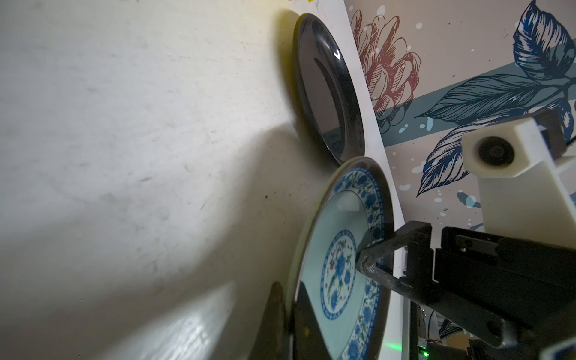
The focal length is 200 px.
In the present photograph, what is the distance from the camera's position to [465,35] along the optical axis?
1.257ft

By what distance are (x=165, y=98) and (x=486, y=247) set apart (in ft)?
0.741

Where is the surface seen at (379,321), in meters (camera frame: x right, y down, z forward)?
(0.081, 0.119, 0.177)

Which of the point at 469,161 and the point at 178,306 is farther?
the point at 469,161

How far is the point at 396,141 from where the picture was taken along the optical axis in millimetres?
511

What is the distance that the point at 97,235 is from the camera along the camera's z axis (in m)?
0.058

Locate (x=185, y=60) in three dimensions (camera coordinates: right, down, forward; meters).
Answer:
(-0.045, -0.048, 0.090)

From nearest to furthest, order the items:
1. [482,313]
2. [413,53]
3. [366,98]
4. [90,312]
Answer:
[90,312]
[482,313]
[366,98]
[413,53]

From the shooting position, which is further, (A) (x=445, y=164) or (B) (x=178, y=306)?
(A) (x=445, y=164)

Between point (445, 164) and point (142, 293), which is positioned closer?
point (142, 293)

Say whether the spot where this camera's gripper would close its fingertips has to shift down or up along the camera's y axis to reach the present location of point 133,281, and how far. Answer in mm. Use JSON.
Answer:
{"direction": "up", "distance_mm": 20}

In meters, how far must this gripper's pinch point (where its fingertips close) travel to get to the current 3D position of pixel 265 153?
0.070

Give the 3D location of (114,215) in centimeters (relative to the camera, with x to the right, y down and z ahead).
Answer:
(-5.2, 1.1, 6.1)

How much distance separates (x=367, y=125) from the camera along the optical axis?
1.206ft

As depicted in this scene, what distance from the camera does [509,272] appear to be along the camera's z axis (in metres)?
0.133

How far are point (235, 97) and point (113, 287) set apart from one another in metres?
0.090

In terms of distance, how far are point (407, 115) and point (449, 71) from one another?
0.343 ft

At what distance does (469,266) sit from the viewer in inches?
6.13

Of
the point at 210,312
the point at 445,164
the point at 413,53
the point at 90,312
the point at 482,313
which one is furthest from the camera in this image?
the point at 445,164

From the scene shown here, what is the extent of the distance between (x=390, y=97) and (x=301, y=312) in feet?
1.730

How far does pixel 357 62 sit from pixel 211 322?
1.493ft

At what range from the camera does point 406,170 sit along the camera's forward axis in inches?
20.53

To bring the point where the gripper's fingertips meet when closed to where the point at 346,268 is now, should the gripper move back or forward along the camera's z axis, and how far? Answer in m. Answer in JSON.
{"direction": "forward", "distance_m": 0.055}

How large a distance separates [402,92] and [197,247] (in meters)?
0.535

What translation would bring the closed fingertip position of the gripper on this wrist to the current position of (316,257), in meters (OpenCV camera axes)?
(0.018, -0.006, 0.023)

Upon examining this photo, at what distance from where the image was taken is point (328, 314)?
0.133 meters

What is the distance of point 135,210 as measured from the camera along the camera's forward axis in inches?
2.58
